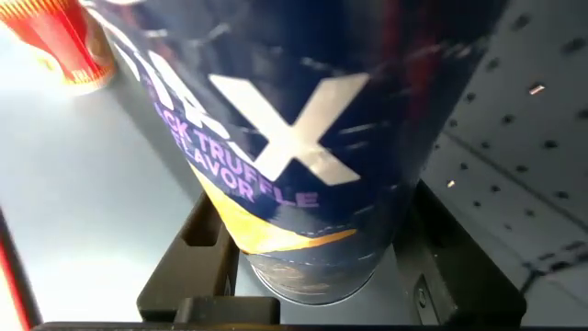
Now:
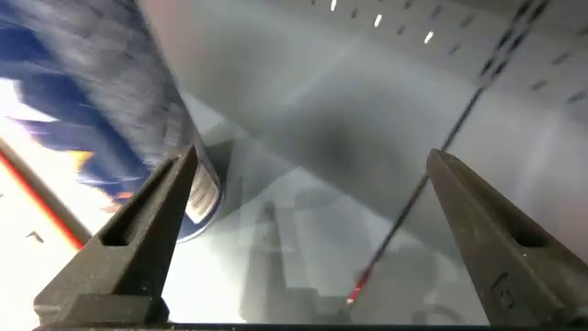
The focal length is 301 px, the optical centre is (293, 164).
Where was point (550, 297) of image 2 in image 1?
on the gripper
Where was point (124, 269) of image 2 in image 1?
on the gripper
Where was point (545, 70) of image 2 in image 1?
out of view
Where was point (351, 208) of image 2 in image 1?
out of view
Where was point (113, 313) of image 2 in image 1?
on the gripper
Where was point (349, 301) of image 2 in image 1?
out of view
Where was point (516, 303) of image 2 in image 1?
on the gripper
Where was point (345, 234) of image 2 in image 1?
out of view
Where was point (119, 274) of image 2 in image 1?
on the gripper
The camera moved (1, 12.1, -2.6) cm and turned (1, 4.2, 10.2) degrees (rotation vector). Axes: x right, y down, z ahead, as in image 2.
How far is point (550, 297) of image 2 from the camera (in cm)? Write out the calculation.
Match in image 1: it moves with the camera, so can't triangulate
Depth ≈ 6.3 cm
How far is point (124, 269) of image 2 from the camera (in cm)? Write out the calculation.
Match in image 1: it moves with the camera, so can't triangulate
Depth ≈ 6.7 cm
